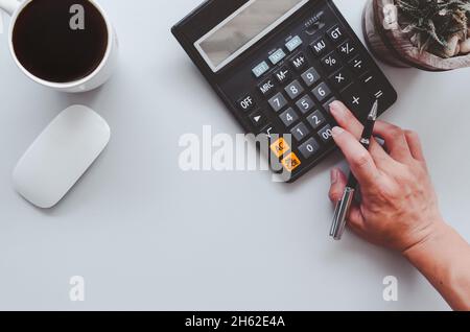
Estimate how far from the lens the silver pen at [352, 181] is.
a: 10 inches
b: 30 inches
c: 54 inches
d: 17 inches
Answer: b
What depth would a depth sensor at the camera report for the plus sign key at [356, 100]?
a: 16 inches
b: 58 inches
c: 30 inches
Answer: c
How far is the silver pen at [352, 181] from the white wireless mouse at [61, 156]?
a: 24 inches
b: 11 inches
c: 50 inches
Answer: b
